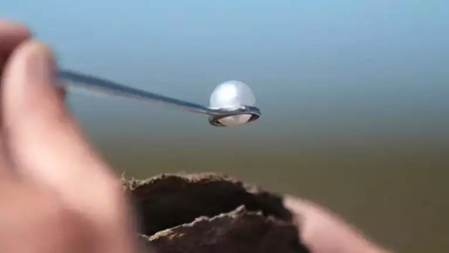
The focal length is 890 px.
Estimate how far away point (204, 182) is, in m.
0.215
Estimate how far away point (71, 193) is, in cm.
13.2
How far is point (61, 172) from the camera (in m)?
0.134
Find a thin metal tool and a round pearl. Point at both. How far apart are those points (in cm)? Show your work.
Thin metal tool: pixel (218, 97), depth ≈ 22.9 cm
Round pearl: pixel (232, 100), depth ≈ 22.6 cm
Gap across the image ≈ 0.4 cm
Depth gap = 22.9 - 22.6 = 0.3 cm
Total distance = sqrt(gap across the image^2 + depth gap^2) = sqrt(0.4^2 + 0.3^2) = 0.5 cm
